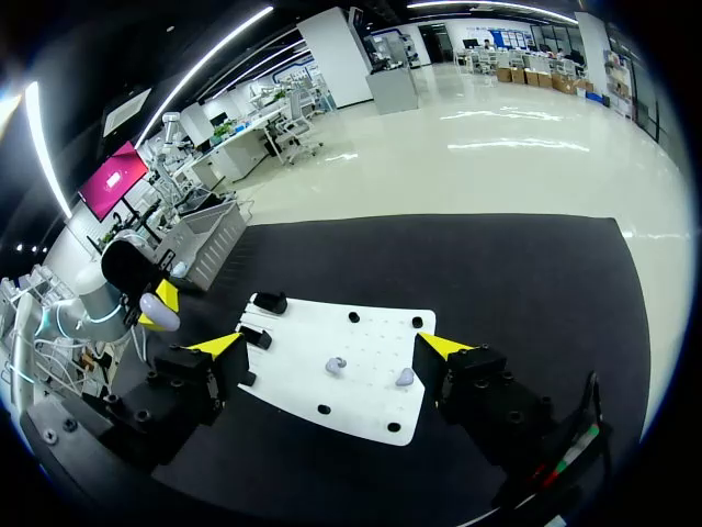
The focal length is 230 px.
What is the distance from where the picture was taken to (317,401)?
231 millimetres

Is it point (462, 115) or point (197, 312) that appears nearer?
point (197, 312)

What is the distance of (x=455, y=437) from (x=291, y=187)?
2706 mm

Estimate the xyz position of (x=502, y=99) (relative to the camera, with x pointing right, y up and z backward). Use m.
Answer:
(2.696, 2.571, -2.394)

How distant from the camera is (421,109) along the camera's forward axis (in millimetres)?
2992

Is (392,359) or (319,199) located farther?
(319,199)

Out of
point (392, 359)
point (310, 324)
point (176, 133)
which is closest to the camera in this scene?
point (392, 359)

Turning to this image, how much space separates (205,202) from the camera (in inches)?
72.38

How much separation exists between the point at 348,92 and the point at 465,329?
544.5cm

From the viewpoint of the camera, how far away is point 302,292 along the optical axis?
14.14 inches

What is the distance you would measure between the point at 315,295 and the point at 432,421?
0.238m

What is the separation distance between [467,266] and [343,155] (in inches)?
105.75

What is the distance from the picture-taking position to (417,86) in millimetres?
3838

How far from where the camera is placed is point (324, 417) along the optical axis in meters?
0.214

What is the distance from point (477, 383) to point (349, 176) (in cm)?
232.1

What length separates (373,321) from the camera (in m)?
0.278

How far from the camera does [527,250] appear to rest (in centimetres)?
24.6

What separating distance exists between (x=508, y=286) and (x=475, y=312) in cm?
5.9

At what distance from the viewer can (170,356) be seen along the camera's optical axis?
0.061 metres

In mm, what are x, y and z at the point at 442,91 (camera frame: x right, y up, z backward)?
(2041, 3220, -3343)

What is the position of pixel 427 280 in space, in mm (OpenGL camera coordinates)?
(118, -32, -290)

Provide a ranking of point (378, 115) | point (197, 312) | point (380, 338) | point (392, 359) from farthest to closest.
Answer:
point (378, 115), point (197, 312), point (380, 338), point (392, 359)

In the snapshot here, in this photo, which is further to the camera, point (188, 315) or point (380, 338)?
point (188, 315)
